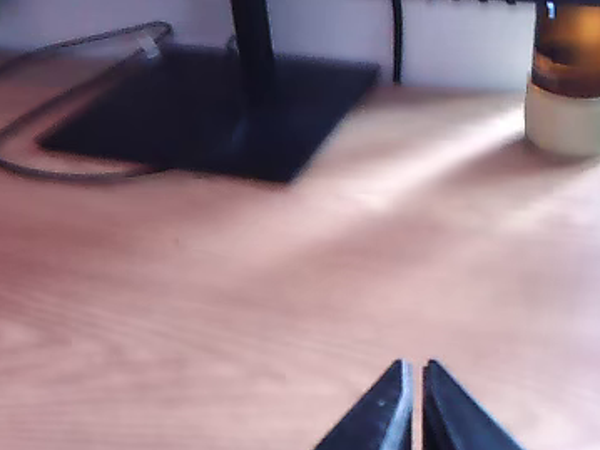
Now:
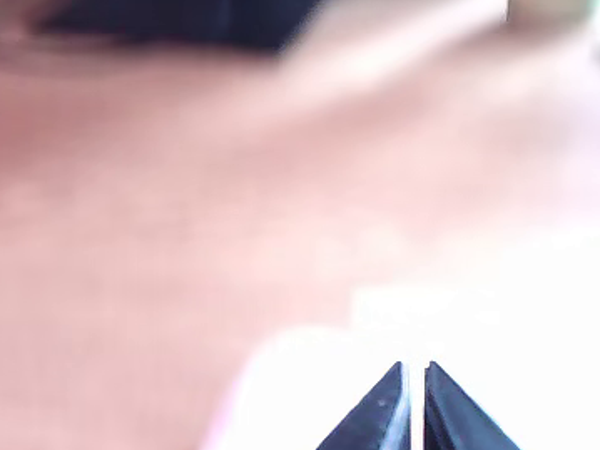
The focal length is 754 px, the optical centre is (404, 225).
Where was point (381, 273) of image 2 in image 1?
hidden
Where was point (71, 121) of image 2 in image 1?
[74, 243]
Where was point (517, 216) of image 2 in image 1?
[536, 364]
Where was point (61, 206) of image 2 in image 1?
[53, 339]
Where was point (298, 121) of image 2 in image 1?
[307, 249]
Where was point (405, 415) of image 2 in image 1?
on the gripper
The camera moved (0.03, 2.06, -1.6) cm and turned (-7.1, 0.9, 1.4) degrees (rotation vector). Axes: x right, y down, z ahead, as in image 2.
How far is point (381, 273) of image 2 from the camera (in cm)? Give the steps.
Same point in image 1: hidden, so can't triangulate
Depth by eye ≈ 30.5 cm
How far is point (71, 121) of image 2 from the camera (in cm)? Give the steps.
Same point in image 1: (74, 243)
Lens distortion: small
Corrected for the turn = (74, 243) rotated by (7.1, -0.9, -1.4) degrees = (58, 157)
Parallax in y = 157 - 121 = 36 px
Pixels from centre = 157 - 225 = -68 px
Depth = (focal length * move down - pixels from centre * move ahead) / parallax = (754 * 2.06 - (-68) * (-1.6)) / 36 = (1553.24 - 108.8) / 36 = 1444.44 / 36 = 40.1 cm
